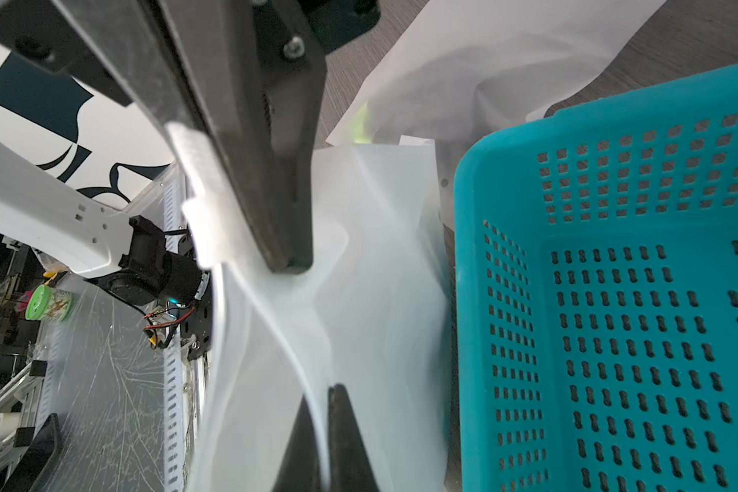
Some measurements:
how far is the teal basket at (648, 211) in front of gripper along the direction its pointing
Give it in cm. About 14.4 cm, forward only.
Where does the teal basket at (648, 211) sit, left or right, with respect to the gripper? From what I can see, right.
